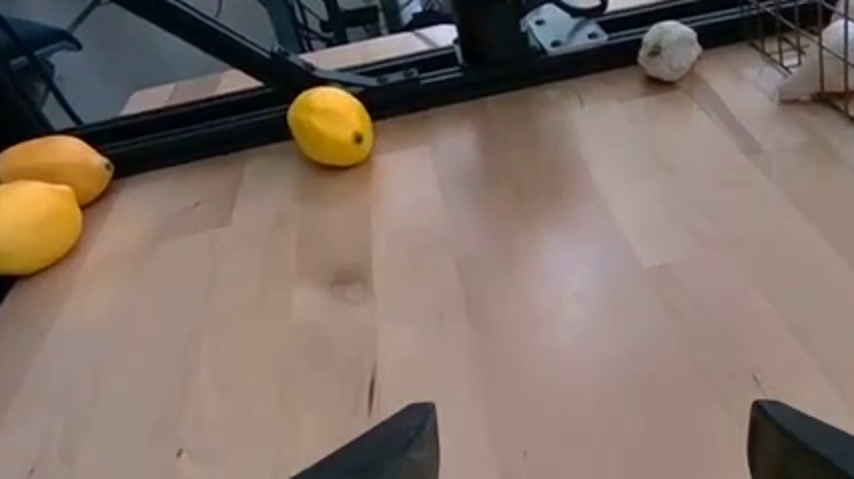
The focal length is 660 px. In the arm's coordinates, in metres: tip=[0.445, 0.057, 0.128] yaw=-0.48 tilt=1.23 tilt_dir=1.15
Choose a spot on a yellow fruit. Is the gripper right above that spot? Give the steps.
Yellow fruit: pixel (21, 221)
Where the gripper would land: below the image
Gap right in the image ≈ -0.327 m
Gap up in the image ≈ 0.263 m
Image right, in the arm's axes = (cos(yaw), sin(yaw)) = (cos(-0.48), sin(-0.48)) = (0.887, -0.462)
Image up, in the arm's axes = (-sin(yaw), cos(yaw)) = (0.462, 0.887)
Move = gap right × image right + gap up × image up = -0.327 × (0.887, -0.462) + 0.263 × (0.462, 0.887) = (-0.169, 0.384) m
Goal = tip + move = (0.445, 0.057) + (-0.169, 0.384) = (0.276, 0.441) m
Distance to move = √((-0.169)² + 0.384²) = 0.420 m
Lined up (within 0.02 m)? 0.420 ≥ 0.02, so no
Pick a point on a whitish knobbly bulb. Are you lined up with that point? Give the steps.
Whitish knobbly bulb: pixel (672, 49)
Where the gripper would land: below the image
Gap right in the image ≈ 0.082 m
Gap up in the image ≈ 0.415 m
Image right, in the arm's axes = (cos(yaw), sin(yaw)) = (cos(-0.48), sin(-0.48)) = (0.887, -0.462)
Image up, in the arm's axes = (-sin(yaw), cos(yaw)) = (0.462, 0.887)
Move = gap right × image right + gap up × image up = 0.082 × (0.887, -0.462) + 0.415 × (0.462, 0.887) = (0.264, 0.330) m
Goal = tip + move = (0.445, 0.057) + (0.264, 0.330) = (0.709, 0.387) m
Distance to move = √(0.264² + 0.330²) = 0.423 m
Lined up (within 0.02 m)? 0.423 ≥ 0.02, so no
